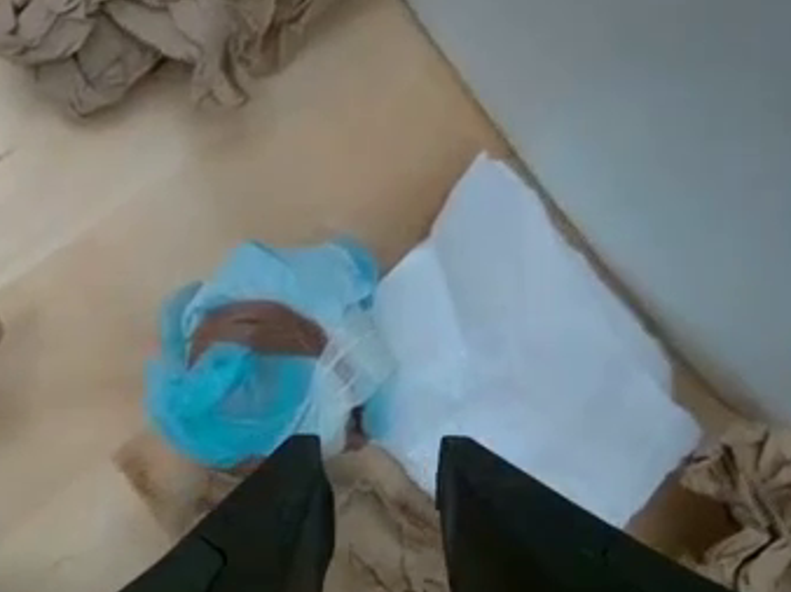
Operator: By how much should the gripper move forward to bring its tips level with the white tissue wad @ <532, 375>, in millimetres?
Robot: Around 73 mm to go.
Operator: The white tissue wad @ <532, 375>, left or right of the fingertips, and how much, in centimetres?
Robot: Close to 4.2 cm right.
